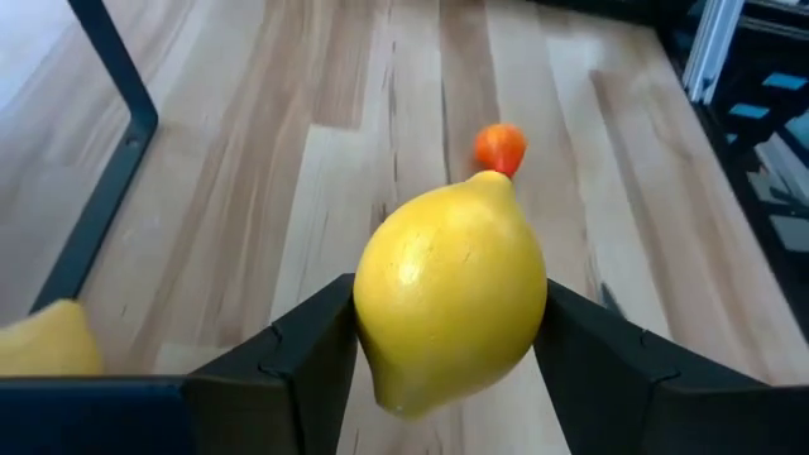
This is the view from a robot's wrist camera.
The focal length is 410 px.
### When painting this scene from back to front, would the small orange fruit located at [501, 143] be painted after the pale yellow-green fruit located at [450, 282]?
No

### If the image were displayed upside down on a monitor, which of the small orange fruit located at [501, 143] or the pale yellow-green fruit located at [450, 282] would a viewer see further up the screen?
The pale yellow-green fruit

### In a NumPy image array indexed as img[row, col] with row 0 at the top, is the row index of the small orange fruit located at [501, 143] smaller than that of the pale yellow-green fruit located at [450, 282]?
Yes

